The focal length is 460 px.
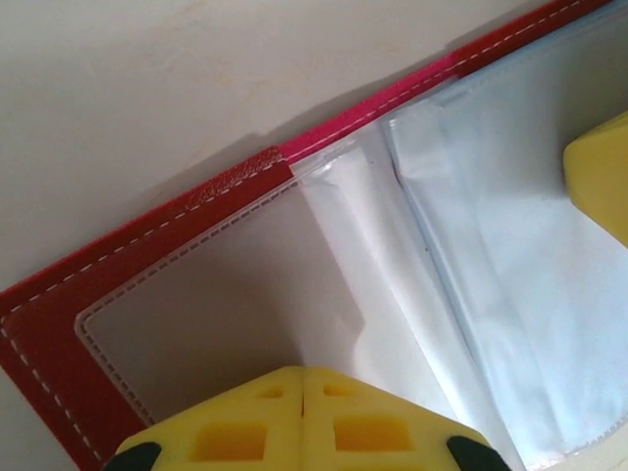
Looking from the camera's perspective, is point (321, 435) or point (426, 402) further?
point (426, 402)

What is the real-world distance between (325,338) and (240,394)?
2.4cm

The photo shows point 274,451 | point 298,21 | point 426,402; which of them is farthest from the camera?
point 426,402

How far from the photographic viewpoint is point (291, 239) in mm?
90

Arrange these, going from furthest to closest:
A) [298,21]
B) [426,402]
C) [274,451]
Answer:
[426,402] → [298,21] → [274,451]

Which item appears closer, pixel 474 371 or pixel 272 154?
pixel 272 154

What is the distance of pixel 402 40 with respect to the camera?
93 mm

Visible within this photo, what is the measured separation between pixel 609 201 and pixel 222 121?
7.8 centimetres

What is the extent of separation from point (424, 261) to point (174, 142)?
0.057 metres

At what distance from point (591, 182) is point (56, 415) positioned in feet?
0.376

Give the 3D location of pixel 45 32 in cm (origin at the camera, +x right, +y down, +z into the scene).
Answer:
(-4.4, -3.3, 7.2)

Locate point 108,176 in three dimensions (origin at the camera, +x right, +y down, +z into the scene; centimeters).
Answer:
(-3.6, -1.0, 7.9)

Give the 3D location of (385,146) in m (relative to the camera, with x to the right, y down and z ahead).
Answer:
(0.014, -0.018, 0.093)

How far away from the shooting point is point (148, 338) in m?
0.085

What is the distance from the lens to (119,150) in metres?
0.079

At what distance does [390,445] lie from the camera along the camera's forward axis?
2.89 inches

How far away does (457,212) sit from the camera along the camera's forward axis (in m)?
0.101

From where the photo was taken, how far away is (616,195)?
0.091m

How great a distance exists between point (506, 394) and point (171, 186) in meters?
0.093

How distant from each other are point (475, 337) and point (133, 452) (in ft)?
0.257

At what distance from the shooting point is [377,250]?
0.097 m

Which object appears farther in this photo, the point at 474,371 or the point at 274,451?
the point at 474,371

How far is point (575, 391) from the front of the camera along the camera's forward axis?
12.4 cm
